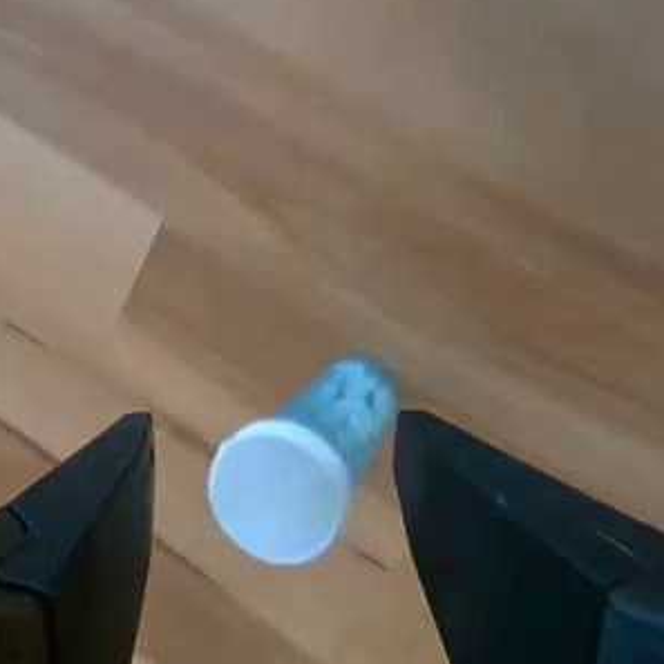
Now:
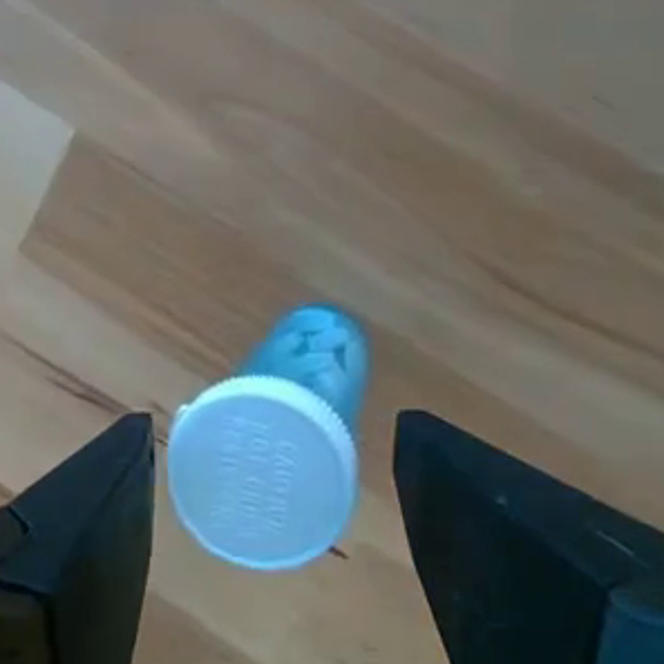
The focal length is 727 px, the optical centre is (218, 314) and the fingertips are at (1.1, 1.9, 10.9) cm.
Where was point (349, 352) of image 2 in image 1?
[378, 397]
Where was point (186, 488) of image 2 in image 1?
[223, 500]
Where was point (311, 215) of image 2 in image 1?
[350, 288]
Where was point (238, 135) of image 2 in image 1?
[291, 225]
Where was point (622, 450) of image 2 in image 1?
[619, 485]
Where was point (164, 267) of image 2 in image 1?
[233, 327]
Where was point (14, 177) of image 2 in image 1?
[118, 257]
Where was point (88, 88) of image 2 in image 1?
[175, 189]
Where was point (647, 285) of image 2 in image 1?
[633, 345]
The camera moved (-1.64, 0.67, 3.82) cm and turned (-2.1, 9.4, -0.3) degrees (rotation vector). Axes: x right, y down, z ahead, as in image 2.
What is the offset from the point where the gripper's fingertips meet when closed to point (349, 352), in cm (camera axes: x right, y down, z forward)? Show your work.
Match in image 1: (378, 397)
Lens distortion: small
Corrected for the turn = (378, 397) rotated by (2.1, -9.4, 0.3) degrees = (256, 369)
Shift in x = 256 - 349 = -93 px
Pixels from centre = 256 - 218 = 38 px
Depth = (focal length × move right - pixels from centre × move ahead) / shift = (727 × (-1.64) - 38 × 3.82) / (-93) = (-1192.28 - 145.16) / (-93) = -1337.44 / (-93) = 14.4 cm
Right of the camera = (x - centre x) × depth / focal length = (349 - 218) × 14.4 / 727 = 2.6 cm
Down from the camera = (y - centre y) × depth / focal length = (352 - 314) × 14.4 / 727 = 0.8 cm
Offset = (right, down, depth) - fingertips = (2.6, 0.8, 14.4) - (1.1, 1.9, 10.9) = (1.5, -1.1, 3.5) cm
Between the fingers? no
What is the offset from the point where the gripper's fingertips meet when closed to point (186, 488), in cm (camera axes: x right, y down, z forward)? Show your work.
Match in image 1: (223, 500)
Lens distortion: small
Corrected for the turn = (223, 500) rotated by (2.1, -9.4, 0.3) degrees = (102, 474)
Shift in x = 102 - 186 = -84 px
Pixels from centre = 102 - 218 = -116 px
Depth = (focal length × move right - pixels from centre × move ahead) / shift = (727 × (-1.64) - (-116) × 3.82) / (-84) = (-1192.28 - (-443.12)) / (-84) = -749.16 / (-84) = 8.9 cm
Right of the camera = (x - centre x) × depth / focal length = (186 - 218) × 8.9 / 727 = -0.4 cm
Down from the camera = (y - centre y) × depth / focal length = (488 - 314) × 8.9 / 727 = 2.1 cm
Offset = (right, down, depth) - fingertips = (-0.4, 2.1, 8.9) - (1.1, 1.9, 10.9) = (-1.5, 0.2, -2.0) cm
Between the fingers? yes
